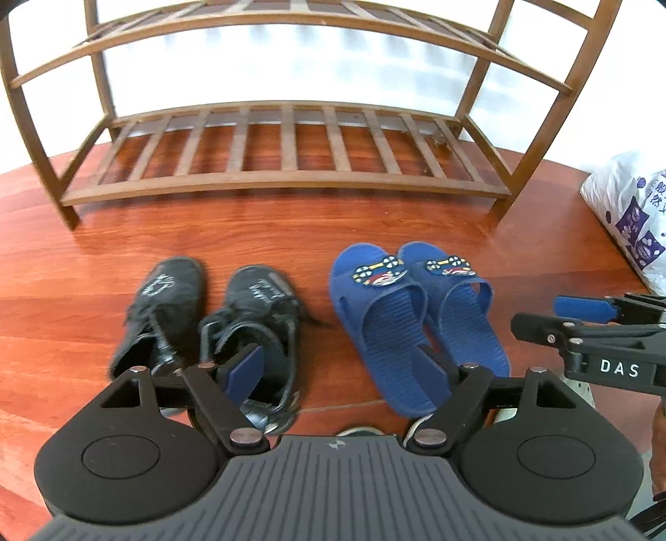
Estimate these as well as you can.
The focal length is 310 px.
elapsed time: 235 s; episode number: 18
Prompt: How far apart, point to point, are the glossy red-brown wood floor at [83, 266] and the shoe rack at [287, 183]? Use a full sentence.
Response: The shoe rack at [287, 183] lies at a distance from the glossy red-brown wood floor at [83, 266] of about 11.5 in.

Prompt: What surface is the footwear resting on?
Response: a shiny reddish-brown wood floor

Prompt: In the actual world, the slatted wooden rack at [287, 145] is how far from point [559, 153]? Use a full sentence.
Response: distance from the slatted wooden rack at [287, 145] to point [559, 153] is roughly 28.1 in

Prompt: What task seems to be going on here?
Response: It looks like footwear is being picked up from the floor, probably to be put on the rack.

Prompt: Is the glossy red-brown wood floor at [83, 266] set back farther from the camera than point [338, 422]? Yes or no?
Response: Yes.

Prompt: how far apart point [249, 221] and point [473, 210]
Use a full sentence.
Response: The real-world distance between point [249, 221] and point [473, 210] is approximately 13.4 in.

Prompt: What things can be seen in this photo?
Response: wooden rack, black shoes, blue slippers, white bag with purple print, gripper jaws

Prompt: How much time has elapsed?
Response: 235 s

